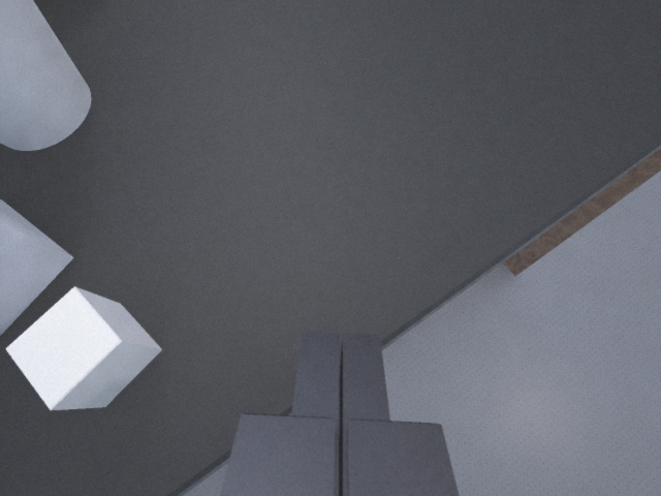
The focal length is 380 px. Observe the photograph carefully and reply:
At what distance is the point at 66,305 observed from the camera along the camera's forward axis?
0.131 metres

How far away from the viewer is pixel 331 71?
0.650 feet

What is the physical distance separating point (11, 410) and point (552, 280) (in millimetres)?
848

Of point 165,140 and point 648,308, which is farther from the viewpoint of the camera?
point 648,308

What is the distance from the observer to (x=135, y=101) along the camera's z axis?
20.0 centimetres

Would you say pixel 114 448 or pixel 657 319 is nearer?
pixel 114 448

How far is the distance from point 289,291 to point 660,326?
2.866 feet

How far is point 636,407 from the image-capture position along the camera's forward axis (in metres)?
0.676

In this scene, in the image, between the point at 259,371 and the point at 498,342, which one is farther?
the point at 498,342

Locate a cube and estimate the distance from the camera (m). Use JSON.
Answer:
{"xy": [83, 351], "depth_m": 0.124}

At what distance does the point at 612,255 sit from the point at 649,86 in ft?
2.434

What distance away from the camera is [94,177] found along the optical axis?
18.4cm

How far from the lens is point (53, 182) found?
185 mm

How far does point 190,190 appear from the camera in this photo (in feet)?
0.583

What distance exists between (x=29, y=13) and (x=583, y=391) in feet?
2.871

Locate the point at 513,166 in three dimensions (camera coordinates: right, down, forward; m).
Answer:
(0.083, -0.037, 0.171)

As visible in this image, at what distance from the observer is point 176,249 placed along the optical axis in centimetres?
16.7

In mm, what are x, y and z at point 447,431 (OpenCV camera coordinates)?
(213, 334, 683)
